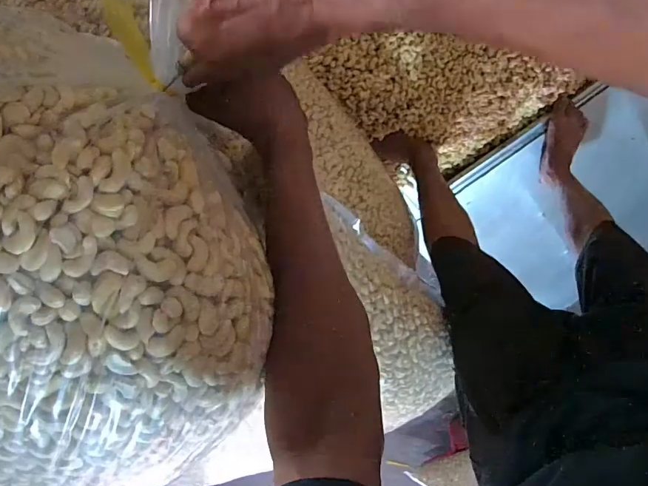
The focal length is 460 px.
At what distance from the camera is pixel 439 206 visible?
2.657 ft

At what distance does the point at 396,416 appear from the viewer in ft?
2.03

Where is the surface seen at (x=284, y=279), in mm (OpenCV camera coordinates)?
(-29, 27, 335)

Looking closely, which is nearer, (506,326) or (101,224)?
(101,224)

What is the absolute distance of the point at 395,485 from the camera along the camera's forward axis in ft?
6.95

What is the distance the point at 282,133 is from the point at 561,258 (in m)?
1.06

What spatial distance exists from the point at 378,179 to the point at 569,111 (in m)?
0.57

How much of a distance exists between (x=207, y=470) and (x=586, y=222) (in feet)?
2.82

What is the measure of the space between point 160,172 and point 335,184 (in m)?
0.44

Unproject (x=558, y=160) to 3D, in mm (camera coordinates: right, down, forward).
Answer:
(562, -194, 979)

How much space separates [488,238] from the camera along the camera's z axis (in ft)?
3.78

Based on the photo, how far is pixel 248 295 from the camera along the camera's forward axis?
28.5 cm

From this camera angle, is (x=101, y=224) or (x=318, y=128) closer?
(x=101, y=224)

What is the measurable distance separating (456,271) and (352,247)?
0.28m

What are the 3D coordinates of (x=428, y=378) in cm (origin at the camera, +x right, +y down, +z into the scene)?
(14.5, 19.5, 61.7)

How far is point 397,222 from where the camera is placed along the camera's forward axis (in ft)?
2.49

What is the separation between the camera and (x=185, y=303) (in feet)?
0.81

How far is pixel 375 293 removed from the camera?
20.45 inches

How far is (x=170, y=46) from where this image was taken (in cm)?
30.1

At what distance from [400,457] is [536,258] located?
1.50 metres
